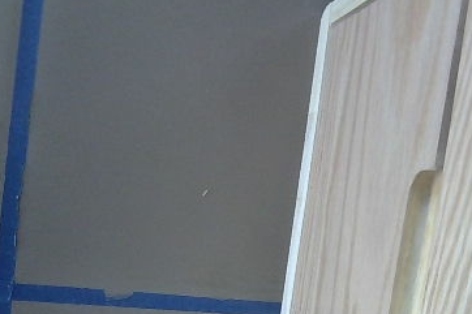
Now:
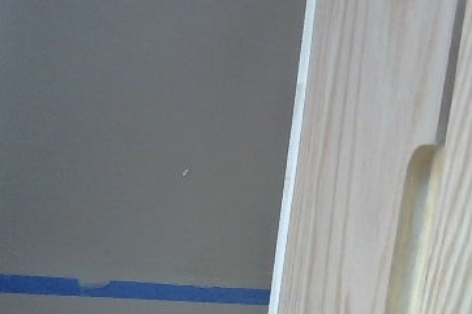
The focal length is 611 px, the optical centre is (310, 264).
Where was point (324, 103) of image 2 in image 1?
[333, 131]
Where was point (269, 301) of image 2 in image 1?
[280, 312]
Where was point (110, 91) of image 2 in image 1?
[137, 118]
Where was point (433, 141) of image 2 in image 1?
[433, 167]
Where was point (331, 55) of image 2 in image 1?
[341, 87]
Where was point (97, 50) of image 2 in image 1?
[127, 80]
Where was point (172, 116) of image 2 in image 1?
[194, 141]
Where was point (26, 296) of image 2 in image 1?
[57, 305]
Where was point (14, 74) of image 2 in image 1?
[52, 102]
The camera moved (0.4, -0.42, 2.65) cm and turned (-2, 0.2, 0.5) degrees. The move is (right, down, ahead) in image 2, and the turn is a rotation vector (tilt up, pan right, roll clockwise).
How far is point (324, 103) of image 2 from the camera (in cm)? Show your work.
In image 1: (333, 131)
Lens distortion: small
With the camera's turn undone = (333, 131) rotated by (2, -0.2, -0.5) degrees = (330, 108)
Parallax in x = 330 - 324 = 6 px, too small to triangulate
Depth by eye ≈ 31.8 cm
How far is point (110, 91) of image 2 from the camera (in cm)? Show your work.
In image 1: (137, 118)
Lens distortion: small
With the camera's turn undone = (137, 118) rotated by (2, -0.2, -0.5) degrees = (132, 97)
Parallax in x = 132 - 110 = 22 px
Pixels from centre = 132 - 310 = -178 px
Depth = (focal length × move right - pixels from centre × move ahead) / parallax = (611 × 0.4 - (-178) × 2.65) / 22 = (244.4 - (-471.7)) / 22 = 716.1 / 22 = 32.6 cm
